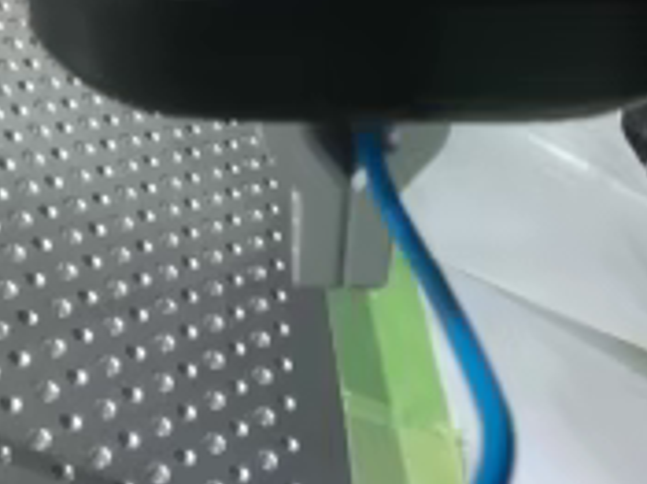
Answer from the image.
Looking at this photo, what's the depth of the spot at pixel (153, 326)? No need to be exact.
16 in
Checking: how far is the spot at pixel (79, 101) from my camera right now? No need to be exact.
19 in
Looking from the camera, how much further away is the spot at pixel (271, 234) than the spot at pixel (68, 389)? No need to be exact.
5 in
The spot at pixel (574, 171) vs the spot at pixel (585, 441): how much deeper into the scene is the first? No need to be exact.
11 in
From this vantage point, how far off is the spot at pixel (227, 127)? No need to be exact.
21 in
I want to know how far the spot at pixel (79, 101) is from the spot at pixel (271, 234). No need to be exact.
4 in
